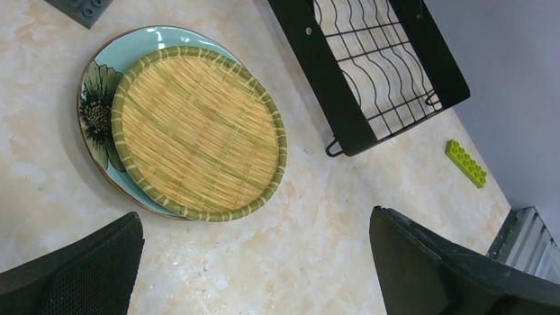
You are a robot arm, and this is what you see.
the mint-green plate at <147, 40> side relative to gripper (left/right):
left
fingertips to the mint-green plate at <147, 40> along approach axis (cm):
26
